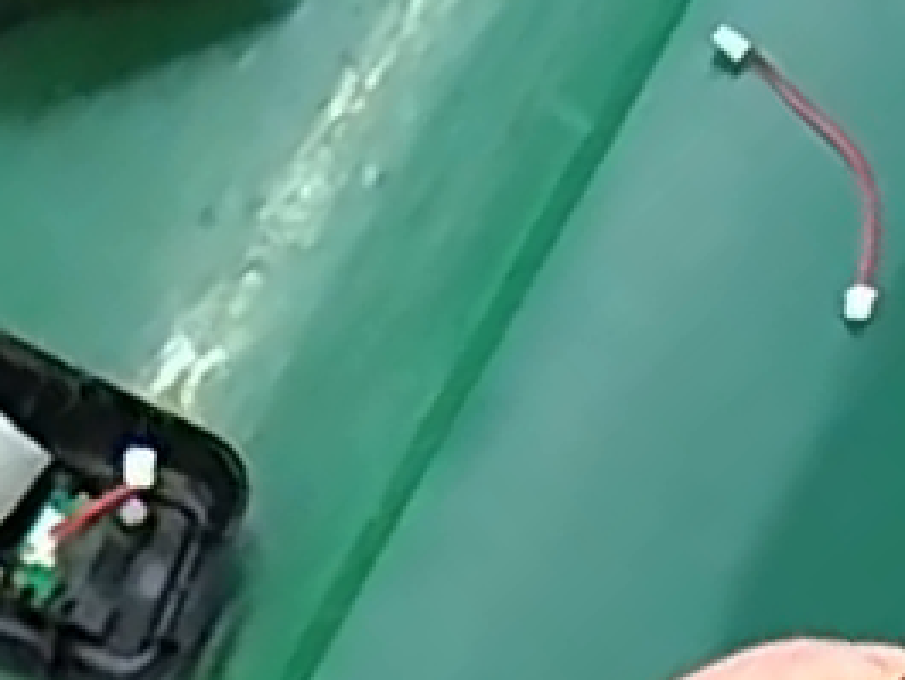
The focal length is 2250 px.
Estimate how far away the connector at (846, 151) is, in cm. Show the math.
Edge pixels: (724, 22), (870, 321)
Real size ~ 5.3 cm
Size in the image = sqrt((870 - 724)**2 + (321 - 22)**2) = 333 px
Depth = focal length * real size / size in the image = 2250 * 5.3 / 333 = 35.8 cm
